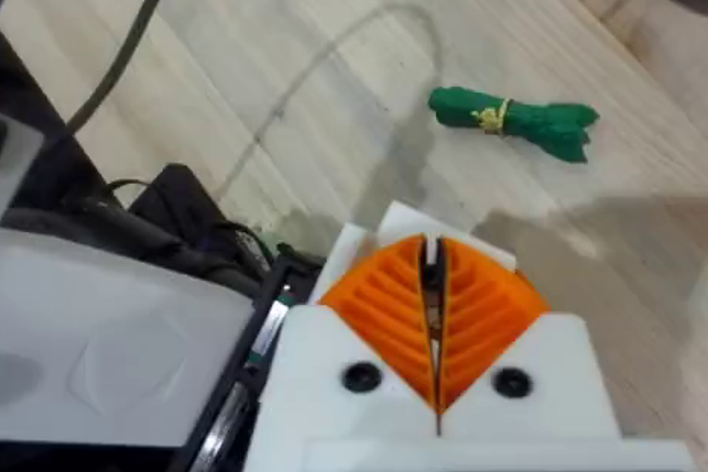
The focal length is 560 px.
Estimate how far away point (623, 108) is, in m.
0.34
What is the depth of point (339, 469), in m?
0.09
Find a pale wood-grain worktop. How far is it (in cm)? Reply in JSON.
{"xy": [692, 314], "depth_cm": 33.1}
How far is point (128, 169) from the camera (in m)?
0.46
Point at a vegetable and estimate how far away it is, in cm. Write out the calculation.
Pixel: (517, 117)
Edges: (431, 92), (589, 137)
Apparent size = sqrt((589 - 431)^2 + (137 - 92)^2) = 164 px
Real size ≈ 10.1 cm
Depth = focal length * real size / apparent size = 560 * 10.1 / 164 = 34.5 cm
